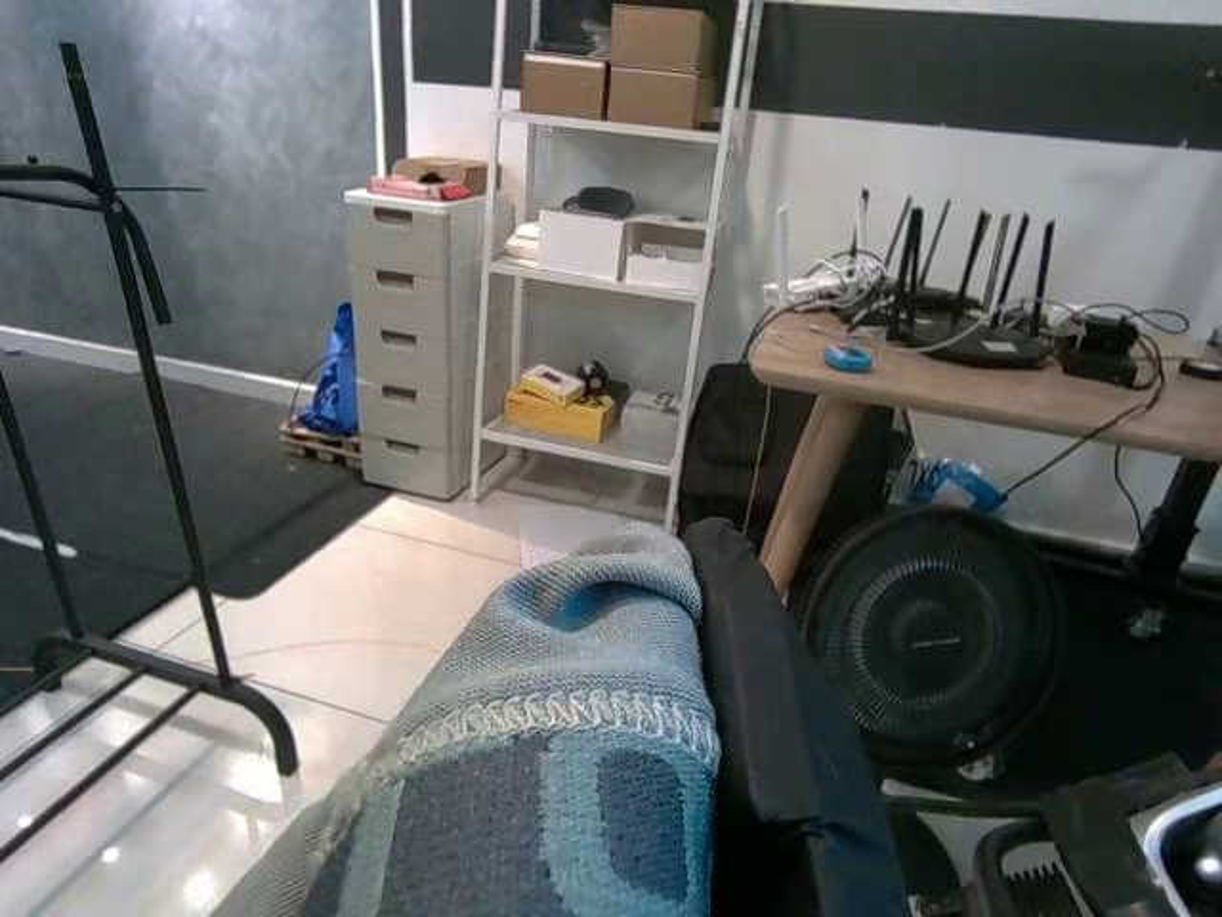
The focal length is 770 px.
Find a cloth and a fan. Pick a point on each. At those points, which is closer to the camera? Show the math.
Cloth: at (541, 778), depth: about 7.2 cm
Fan: at (930, 612), depth: about 98.1 cm
Compare the depths: 7.2 < 98.1
Closer to the camera: cloth
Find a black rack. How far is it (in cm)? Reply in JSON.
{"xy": [79, 644], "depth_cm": 117.8}
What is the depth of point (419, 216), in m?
1.66
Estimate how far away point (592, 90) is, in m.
1.61
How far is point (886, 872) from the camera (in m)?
0.07
